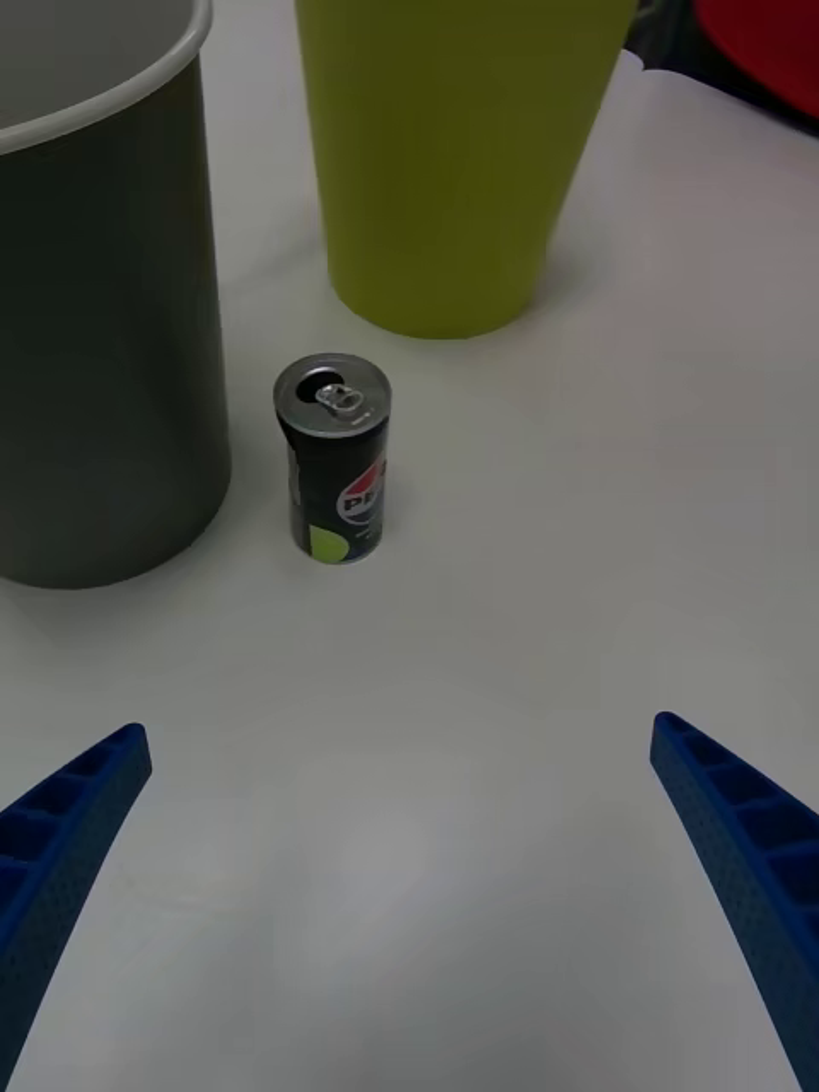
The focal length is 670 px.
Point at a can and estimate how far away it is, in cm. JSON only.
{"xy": [333, 422], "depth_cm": 29.2}
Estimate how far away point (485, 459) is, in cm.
41.9
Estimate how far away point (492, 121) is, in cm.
34.6
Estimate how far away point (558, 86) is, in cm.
33.9
